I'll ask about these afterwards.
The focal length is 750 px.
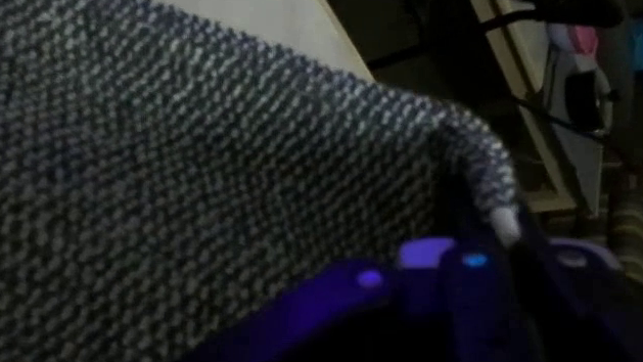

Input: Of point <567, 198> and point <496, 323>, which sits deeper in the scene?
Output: point <567, 198>
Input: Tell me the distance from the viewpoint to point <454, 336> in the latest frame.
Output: 0.10 m
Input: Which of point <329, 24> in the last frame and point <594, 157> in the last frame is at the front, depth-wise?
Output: point <329, 24> in the last frame
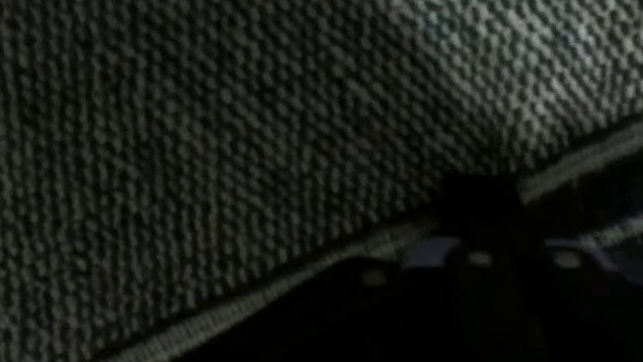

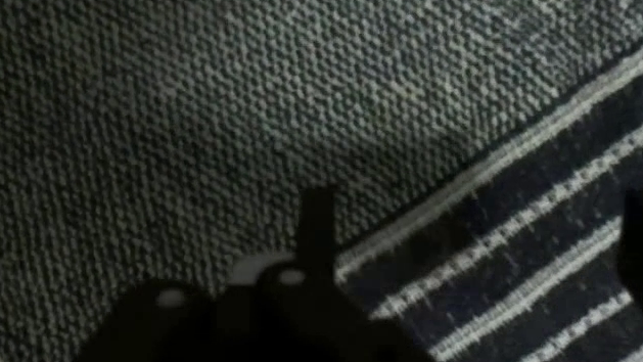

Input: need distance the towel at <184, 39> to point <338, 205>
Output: 0.06 m
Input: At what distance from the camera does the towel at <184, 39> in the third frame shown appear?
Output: 0.21 m
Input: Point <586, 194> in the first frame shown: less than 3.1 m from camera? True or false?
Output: true
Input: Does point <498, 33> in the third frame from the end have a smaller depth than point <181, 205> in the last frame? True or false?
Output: false
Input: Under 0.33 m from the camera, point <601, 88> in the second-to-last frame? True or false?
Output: true
